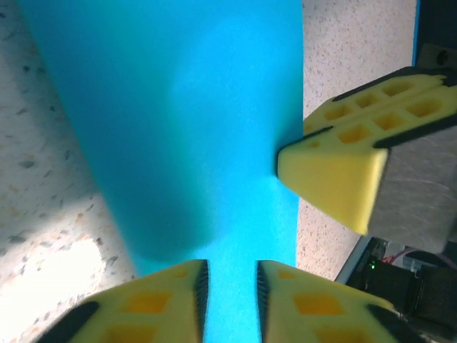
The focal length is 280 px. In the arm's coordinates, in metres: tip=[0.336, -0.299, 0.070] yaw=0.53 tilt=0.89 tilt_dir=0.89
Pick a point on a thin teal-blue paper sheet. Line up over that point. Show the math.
Thin teal-blue paper sheet: pixel (179, 107)
Going straight down, the gripper lands at: (196, 255)
Gap right in the image ≈ -0.010 m
Gap up in the image ≈ 0.054 m
Image right, in the arm's axes = (cos(yaw), sin(yaw)) = (cos(0.53), sin(0.53)) = (0.863, 0.506)
Image up, in the arm's axes = (-sin(yaw), cos(yaw)) = (-0.506, 0.863)
Move = gap right · image right + gap up · image up = -0.010 · (0.863, 0.506) + 0.054 · (-0.506, 0.863) = (-0.036, 0.042) m
Target = tip + move = (0.336, -0.299) + (-0.036, 0.042) = (0.300, -0.257) m
Distance to move = √((-0.036)² + 0.042²) = 0.055 m
Already lined up (within 0.02 m)? 0.055 ≥ 0.02, so no
